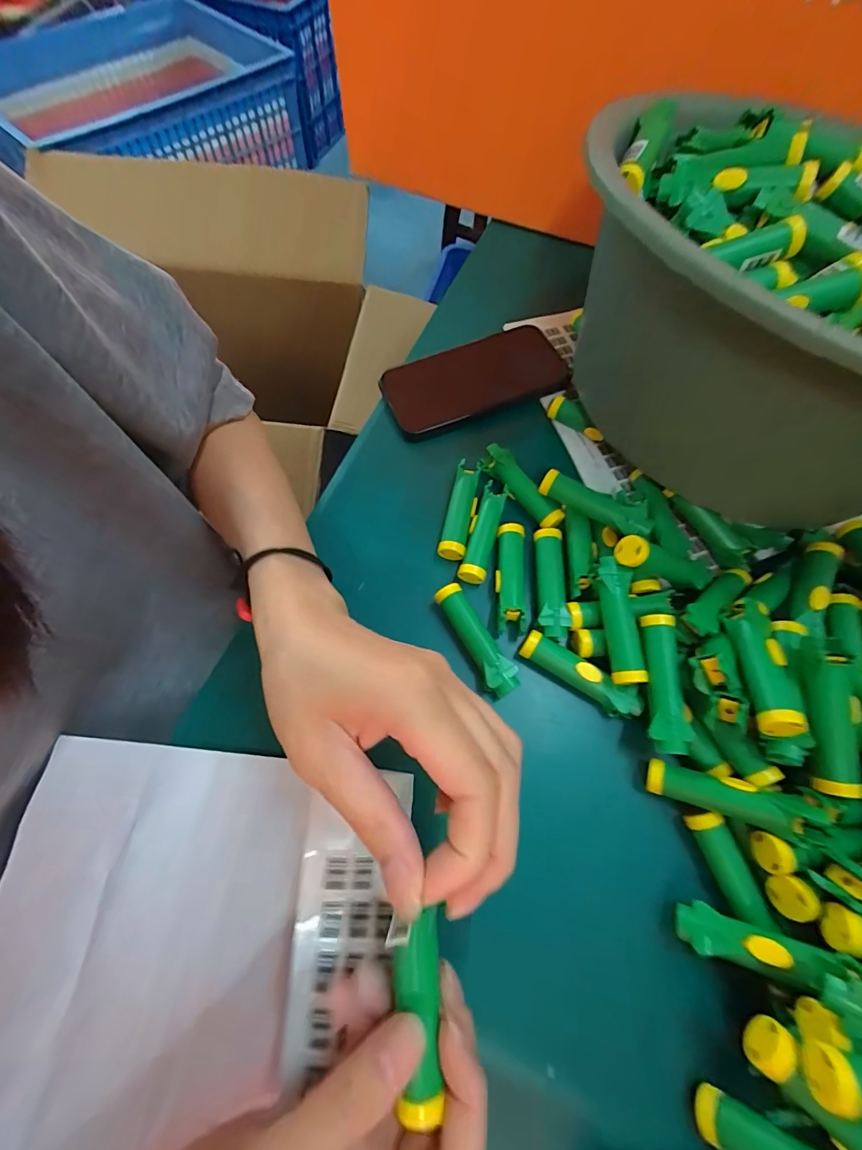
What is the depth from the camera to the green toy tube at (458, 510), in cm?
33.3
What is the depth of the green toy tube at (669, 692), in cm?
26.4
